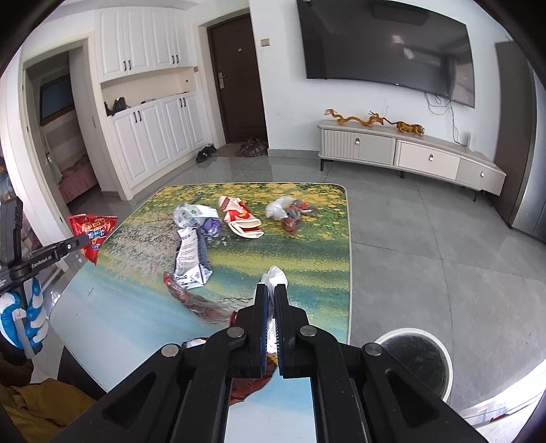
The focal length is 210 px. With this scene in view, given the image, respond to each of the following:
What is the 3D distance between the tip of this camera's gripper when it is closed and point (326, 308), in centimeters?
15.3

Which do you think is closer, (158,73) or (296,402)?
(296,402)

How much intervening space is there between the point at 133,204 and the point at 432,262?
2396 millimetres

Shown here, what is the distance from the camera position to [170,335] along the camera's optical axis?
243 mm

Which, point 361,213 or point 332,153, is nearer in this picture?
point 361,213

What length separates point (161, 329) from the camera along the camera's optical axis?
249mm

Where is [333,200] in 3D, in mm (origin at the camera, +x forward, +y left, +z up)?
(456, -145, 84)

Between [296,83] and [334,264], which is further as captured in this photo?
[296,83]

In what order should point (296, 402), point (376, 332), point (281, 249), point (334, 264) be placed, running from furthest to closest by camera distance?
point (376, 332) > point (281, 249) > point (334, 264) > point (296, 402)

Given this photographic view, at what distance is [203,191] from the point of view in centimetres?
58.1

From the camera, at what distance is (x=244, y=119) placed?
8.410 feet

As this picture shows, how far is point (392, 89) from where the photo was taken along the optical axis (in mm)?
1205

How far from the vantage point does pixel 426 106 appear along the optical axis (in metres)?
1.15

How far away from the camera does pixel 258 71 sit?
1.57 m

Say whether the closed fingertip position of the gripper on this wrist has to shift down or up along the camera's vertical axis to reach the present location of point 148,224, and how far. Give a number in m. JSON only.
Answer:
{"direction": "up", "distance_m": 0.070}

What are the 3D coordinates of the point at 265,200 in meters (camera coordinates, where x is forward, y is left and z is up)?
(0.488, 0.009, 0.087)

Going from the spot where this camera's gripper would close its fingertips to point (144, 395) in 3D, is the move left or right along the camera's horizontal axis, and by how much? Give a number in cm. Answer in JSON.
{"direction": "left", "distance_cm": 4.4}

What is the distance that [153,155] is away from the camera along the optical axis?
1.98 metres

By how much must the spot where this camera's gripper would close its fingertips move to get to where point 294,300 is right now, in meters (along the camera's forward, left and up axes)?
(0.141, -0.032, -0.047)

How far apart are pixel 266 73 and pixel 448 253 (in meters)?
2.07

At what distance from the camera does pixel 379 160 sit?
143.7 centimetres

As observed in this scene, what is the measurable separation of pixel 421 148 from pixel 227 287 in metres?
1.71

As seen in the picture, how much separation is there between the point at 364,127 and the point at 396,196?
615 mm

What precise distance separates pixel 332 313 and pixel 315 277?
6.4cm

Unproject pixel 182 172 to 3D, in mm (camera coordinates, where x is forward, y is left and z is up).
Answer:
(2190, 1005, 752)

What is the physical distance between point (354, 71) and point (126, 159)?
227.7 centimetres

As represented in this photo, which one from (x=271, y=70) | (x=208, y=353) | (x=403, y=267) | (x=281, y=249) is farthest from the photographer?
(x=271, y=70)
